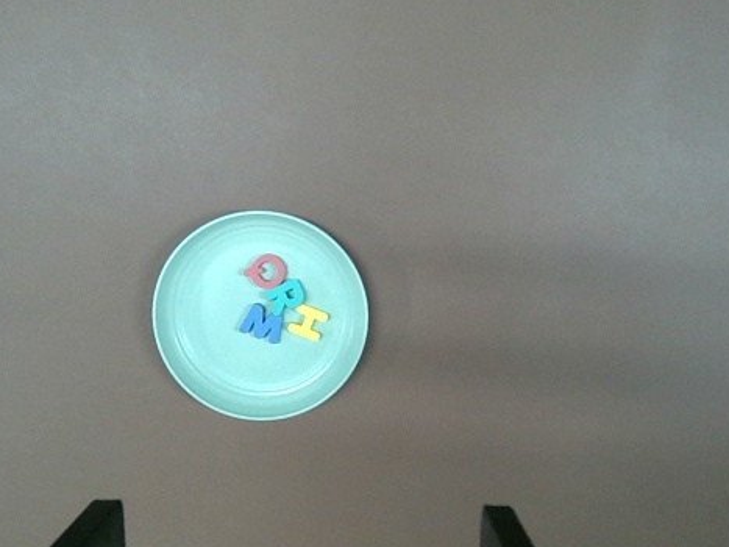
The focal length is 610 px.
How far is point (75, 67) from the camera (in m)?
0.531
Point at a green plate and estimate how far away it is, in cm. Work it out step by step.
Pixel: (192, 350)
Edge pixels: (152, 315), (369, 315)
Size in the image = 369 − 152 = 217 px
True size ≈ 20.0 cm
Depth = focal length × true size / size in the image = 610 × 20.0 / 217 = 56.2 cm
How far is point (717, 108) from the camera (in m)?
0.565
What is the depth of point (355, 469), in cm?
62.3
